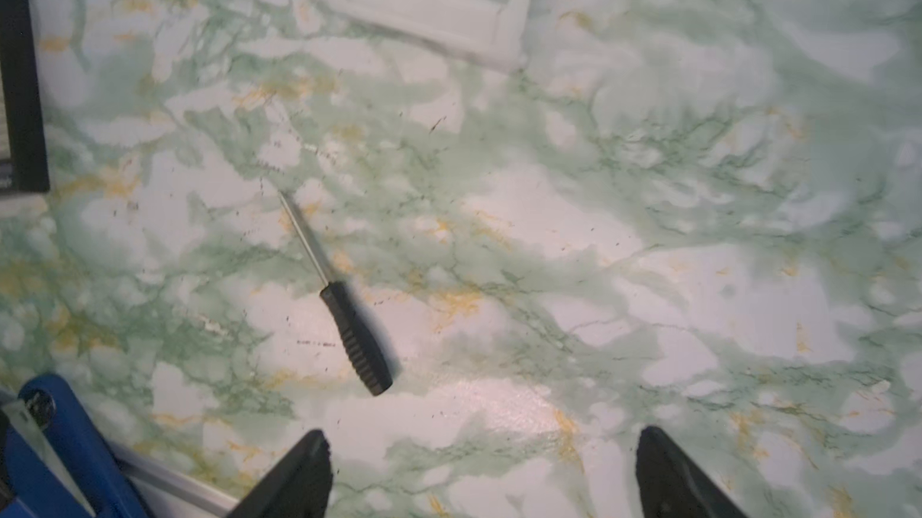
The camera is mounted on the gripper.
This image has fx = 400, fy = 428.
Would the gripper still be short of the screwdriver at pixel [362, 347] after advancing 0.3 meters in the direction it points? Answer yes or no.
no

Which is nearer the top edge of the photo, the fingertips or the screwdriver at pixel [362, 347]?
the screwdriver at pixel [362, 347]

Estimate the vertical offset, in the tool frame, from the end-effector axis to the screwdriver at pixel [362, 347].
0.094 meters down

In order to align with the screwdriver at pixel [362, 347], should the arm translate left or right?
left

